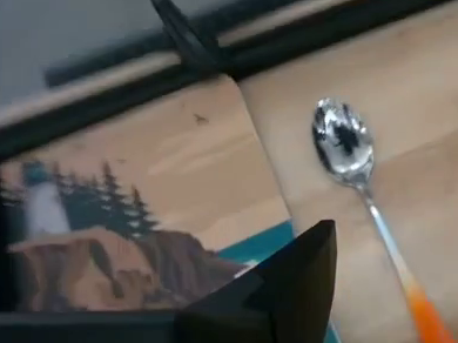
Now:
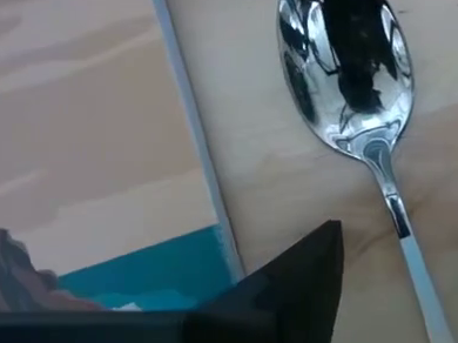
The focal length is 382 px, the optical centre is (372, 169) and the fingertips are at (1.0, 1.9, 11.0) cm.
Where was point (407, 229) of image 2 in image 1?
[379, 218]
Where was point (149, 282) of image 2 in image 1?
[259, 249]
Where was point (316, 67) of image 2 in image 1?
[329, 144]
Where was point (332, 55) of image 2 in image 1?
[336, 138]
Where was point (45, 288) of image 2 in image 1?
[210, 257]
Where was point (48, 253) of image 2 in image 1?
[211, 241]
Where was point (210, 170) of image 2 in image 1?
[282, 198]
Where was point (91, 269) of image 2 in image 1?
[231, 246]
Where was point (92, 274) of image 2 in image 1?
[232, 248]
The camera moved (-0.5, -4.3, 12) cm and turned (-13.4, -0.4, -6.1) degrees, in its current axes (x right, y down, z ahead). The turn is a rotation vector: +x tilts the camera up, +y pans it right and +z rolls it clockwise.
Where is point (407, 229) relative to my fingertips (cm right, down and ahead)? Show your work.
In image 1: (379, 218)
Lens distortion: small
With the camera's turn undone = (379, 218) rotated by (13.4, 0.4, 6.1) degrees = (381, 129)
Disparity in y = 129 − 229 = -100 px
Pixels from centre = 129 − 169 = -40 px
Depth = (focal length × move down − pixels from centre × move ahead) ÷ disparity = (382 × (-4.3) − (-40) × 12) ÷ (-100) = (-1642.6 − (-480)) ÷ (-100) = -1162.6 ÷ (-100) = 11.6 cm
Right of the camera = (x − centre x) × depth ÷ focal length = (407 − 372) × 11.6 ÷ 382 = 1.1 cm
Down from the camera = (y − centre y) × depth ÷ focal length = (229 − 169) × 11.6 ÷ 382 = 1.8 cm
Offset = (right, down, depth) − fingertips = (1.1, 1.8, 11.6) − (1.0, 1.9, 11.0) = (0.1, -0.1, 0.6) cm
Would the fingertips close on that exact spot? maybe
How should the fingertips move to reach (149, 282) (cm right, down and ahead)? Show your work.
In image 1: (259, 249)
Lens distortion: small
With the camera's turn undone = (259, 249) rotated by (13.4, 0.4, 6.1) degrees = (261, 147)
Disparity in y = 147 − 282 = -135 px
Pixels from centre = 147 − 169 = -22 px
Depth = (focal length × move down − pixels from centre × move ahead) ÷ disparity = (382 × (-4.3) − (-22) × 12) ÷ (-135) = (-1642.6 − (-264)) ÷ (-135) = -1378.6 ÷ (-135) = 10.2 cm
Right of the camera = (x − centre x) × depth ÷ focal length = (149 − 372) × 10.2 ÷ 382 = -6.0 cm
Down from the camera = (y − centre y) × depth ÷ focal length = (282 − 169) × 10.2 ÷ 382 = 3.0 cm
Offset = (right, down, depth) − fingertips = (-6.0, 3.0, 10.2) − (1.0, 1.9, 11.0) = (-7.0, 1.1, -0.8) cm
Would the fingertips close on that exact spot? no
